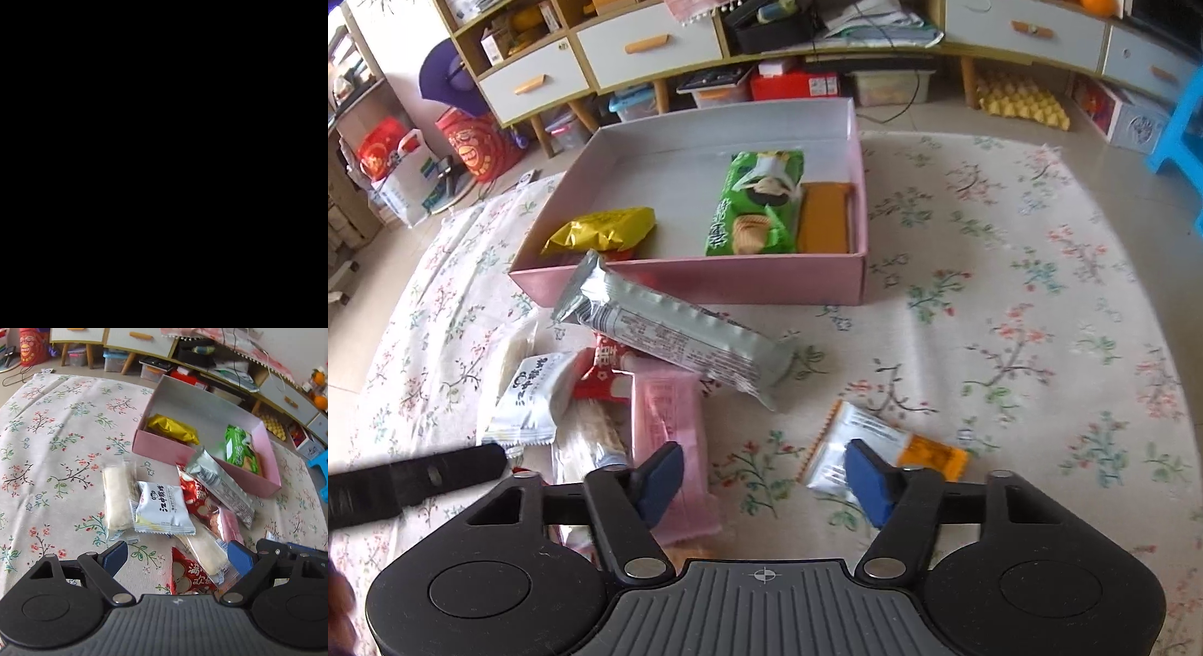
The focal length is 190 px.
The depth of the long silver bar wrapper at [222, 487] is 0.225 metres.
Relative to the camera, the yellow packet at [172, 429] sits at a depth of 0.262 metres.
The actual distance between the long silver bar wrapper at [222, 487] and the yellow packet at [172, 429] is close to 0.110 metres.
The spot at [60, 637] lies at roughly 0.035 metres from the camera.
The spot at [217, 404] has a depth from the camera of 0.362 metres.
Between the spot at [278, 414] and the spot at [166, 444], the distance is 1.434 metres.
